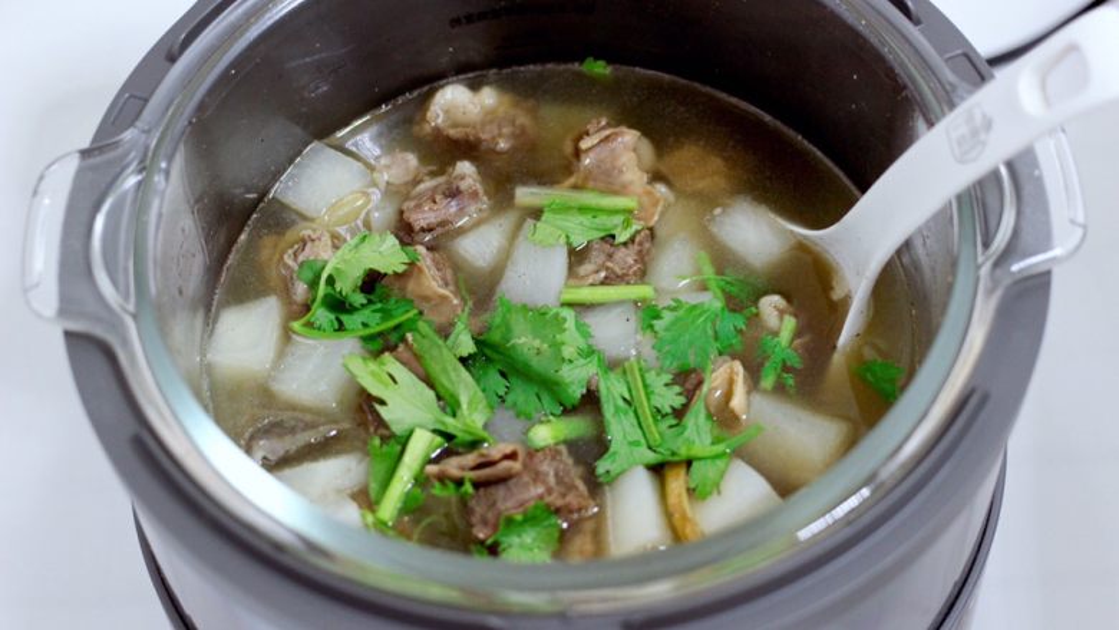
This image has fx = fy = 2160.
The camera sees the cilantro leaf at (408, 399) at a depth of 65cm.
The distance between the lens and the white radish cube at (794, 441) is 65cm.
The glass pot handle at (85, 237) and the white radish cube at (794, 441) are 22cm apart.
The vector from the cilantro leaf at (408, 399) to the cilantro sprig at (666, 425) has a length of 8cm.
The distance from the camera to the braised beef piece at (530, 490) is 63cm.
From where the picture was taken, the cilantro sprig at (666, 425) is about 65cm away.
